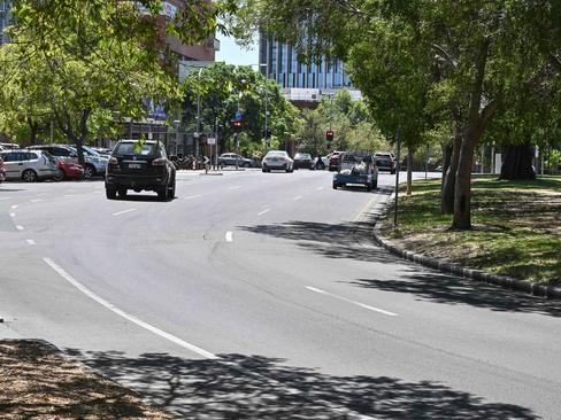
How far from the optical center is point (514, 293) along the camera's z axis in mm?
17301

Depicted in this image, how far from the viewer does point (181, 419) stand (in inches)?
301

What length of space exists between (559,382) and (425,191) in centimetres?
3929

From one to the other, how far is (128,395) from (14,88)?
5962 millimetres

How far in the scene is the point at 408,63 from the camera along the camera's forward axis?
84.7ft

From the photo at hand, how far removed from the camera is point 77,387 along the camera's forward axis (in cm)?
841

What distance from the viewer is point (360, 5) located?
91.1 ft

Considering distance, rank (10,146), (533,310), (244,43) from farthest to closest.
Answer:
(10,146) → (244,43) → (533,310)

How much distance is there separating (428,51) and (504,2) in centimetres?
632

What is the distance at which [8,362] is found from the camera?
9.37 m

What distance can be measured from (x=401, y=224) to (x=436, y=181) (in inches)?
1377

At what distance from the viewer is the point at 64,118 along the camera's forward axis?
65.0 m

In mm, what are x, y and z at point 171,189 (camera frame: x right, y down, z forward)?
(-3819, -707, 38333)

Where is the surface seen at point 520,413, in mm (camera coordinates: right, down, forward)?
(1781, 1517, 8187)

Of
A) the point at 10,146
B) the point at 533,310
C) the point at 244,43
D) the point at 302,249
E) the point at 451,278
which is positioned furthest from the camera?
the point at 10,146

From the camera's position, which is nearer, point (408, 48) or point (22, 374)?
point (22, 374)

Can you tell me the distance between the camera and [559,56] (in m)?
17.0

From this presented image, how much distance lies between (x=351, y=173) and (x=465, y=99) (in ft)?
78.8

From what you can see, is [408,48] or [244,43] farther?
[244,43]

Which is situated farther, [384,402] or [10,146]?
[10,146]

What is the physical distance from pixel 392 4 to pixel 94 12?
1118 centimetres

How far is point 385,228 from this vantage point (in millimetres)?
28181

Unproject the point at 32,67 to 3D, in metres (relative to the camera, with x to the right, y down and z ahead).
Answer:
(-2.62, -1.52, 11.51)
